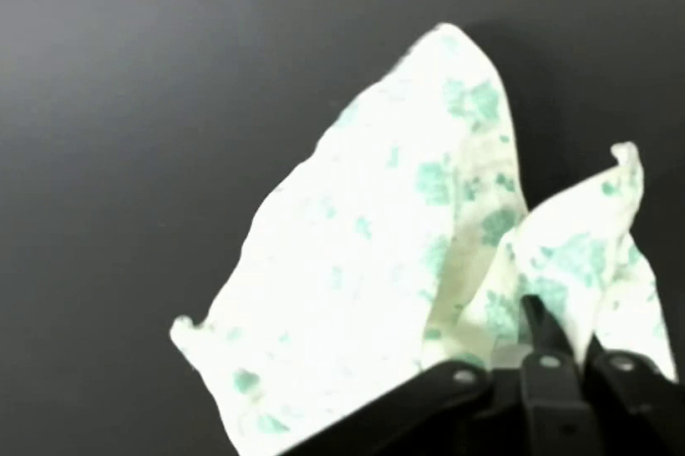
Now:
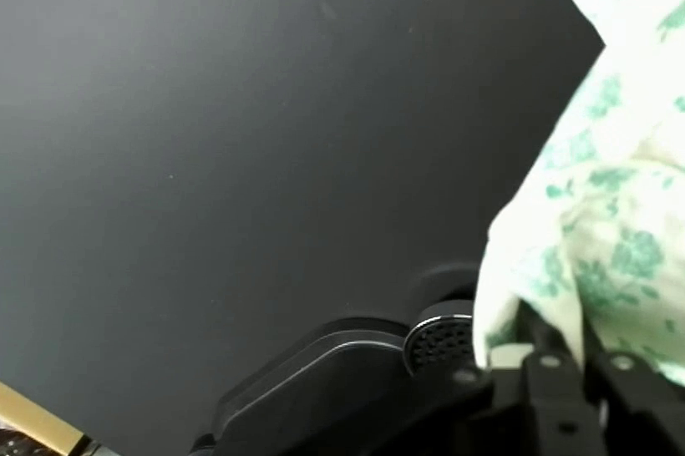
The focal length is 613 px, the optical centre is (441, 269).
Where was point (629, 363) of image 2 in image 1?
on the gripper
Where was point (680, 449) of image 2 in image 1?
on the gripper
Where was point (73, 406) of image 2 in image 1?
out of view
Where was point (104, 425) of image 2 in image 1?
out of view
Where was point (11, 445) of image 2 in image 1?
out of view
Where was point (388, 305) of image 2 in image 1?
out of view
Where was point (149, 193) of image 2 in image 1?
out of view
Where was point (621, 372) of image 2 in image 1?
on the gripper
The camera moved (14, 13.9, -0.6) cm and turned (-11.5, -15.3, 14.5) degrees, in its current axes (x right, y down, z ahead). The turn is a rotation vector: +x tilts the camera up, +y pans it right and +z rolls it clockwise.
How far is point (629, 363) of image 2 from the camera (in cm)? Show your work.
Same point in image 1: it moves with the camera, so can't triangulate
Depth ~ 12.6 cm
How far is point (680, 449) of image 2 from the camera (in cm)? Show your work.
Same point in image 1: it moves with the camera, so can't triangulate
Depth ~ 9.2 cm
